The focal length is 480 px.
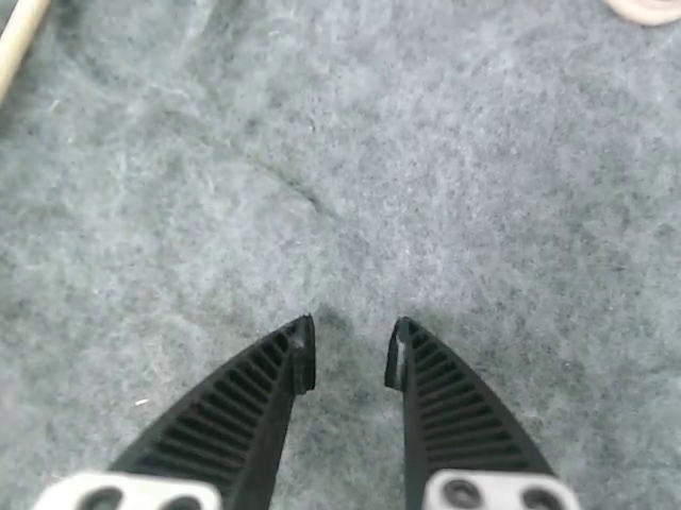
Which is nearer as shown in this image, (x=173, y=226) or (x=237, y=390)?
(x=237, y=390)

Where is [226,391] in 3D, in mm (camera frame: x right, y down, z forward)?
(-22, 29, 99)

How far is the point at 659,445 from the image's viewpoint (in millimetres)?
135

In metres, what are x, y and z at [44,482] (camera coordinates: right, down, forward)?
(-0.074, 0.059, 0.122)

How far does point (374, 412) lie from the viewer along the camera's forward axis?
0.429ft

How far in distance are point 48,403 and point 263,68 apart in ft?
0.349

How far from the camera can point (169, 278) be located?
0.130 metres

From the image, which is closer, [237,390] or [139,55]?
[237,390]

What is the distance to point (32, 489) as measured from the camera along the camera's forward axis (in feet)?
0.399

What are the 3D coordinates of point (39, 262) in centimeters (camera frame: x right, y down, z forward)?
(-7.8, 0.3, 12.8)

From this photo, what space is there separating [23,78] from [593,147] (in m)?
0.163

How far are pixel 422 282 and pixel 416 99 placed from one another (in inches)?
2.11

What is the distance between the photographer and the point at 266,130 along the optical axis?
0.450 feet

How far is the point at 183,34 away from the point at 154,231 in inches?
2.23

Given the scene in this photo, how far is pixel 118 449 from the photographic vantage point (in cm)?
12.5

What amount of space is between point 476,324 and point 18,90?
0.141m

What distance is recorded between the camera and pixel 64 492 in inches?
2.77

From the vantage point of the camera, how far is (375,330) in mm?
133

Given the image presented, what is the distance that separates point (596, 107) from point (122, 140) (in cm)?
13.8

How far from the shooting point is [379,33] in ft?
0.468
